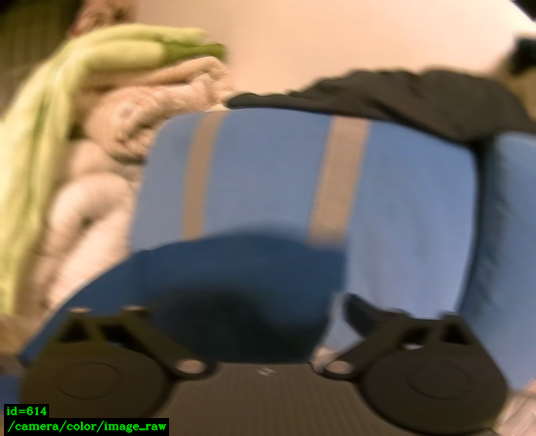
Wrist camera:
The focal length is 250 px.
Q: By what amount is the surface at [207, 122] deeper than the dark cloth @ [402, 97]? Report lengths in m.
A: 0.117 meters
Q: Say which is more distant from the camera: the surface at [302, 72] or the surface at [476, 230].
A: The surface at [302, 72]
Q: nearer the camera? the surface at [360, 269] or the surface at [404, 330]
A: The surface at [404, 330]
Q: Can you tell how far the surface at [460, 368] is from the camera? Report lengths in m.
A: 0.048 meters
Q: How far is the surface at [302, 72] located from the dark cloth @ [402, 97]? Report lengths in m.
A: 0.407 meters
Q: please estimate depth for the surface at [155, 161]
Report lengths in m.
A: 0.415 meters
